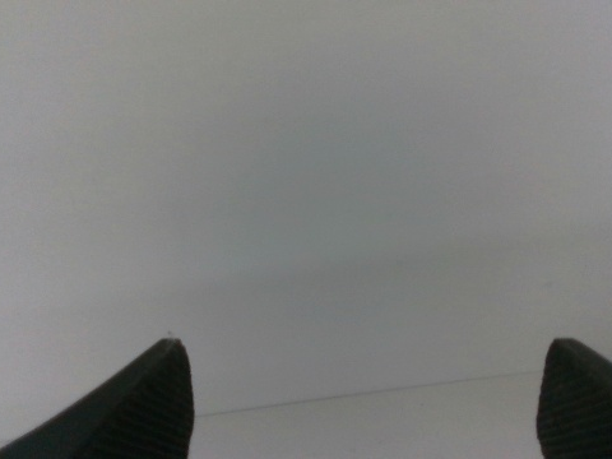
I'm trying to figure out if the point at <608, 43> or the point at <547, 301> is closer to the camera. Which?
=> The point at <608, 43> is in front.
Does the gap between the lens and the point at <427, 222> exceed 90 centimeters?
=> No.
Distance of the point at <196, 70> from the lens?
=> Maybe 56.2 centimeters.
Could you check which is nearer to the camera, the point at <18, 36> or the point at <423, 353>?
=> The closer one is the point at <18, 36>.
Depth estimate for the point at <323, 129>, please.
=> About 57.8 centimeters from the camera.
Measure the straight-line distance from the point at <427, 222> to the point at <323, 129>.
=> The distance is about 14.9 centimeters.
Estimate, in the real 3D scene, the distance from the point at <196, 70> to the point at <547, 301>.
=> Around 44.7 centimeters, point to point.
